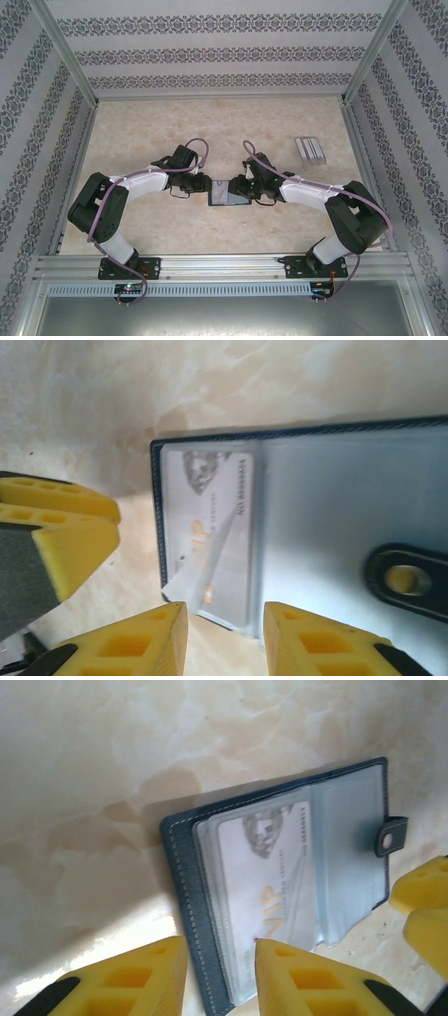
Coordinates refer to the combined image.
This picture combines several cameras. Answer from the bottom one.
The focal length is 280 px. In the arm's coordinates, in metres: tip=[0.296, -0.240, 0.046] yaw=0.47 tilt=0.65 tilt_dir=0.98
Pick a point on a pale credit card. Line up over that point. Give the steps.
Pale credit card: at (261, 883)
Where the gripper would land: (188, 925)
Error right in the image ≈ 0.035 m
Error up in the image ≈ 0.015 m
Image right, in the arm's axes = (cos(yaw), sin(yaw)) = (cos(0.47), sin(0.47)) = (0.892, 0.453)
Image up, in the arm's axes = (-sin(yaw), cos(yaw)) = (-0.453, 0.892)
Move = error right × image right + error up × image up = 0.035 × (0.892, 0.453) + 0.015 × (-0.453, 0.892) = (0.024, 0.029) m
Goal = tip + move = (0.296, -0.240) + (0.024, 0.029) = (0.320, -0.211) m
Length of the move = √(0.024² + 0.029²) = 0.038 m
Already lined up (within 0.02 m)? 0.038 ≥ 0.02, so no
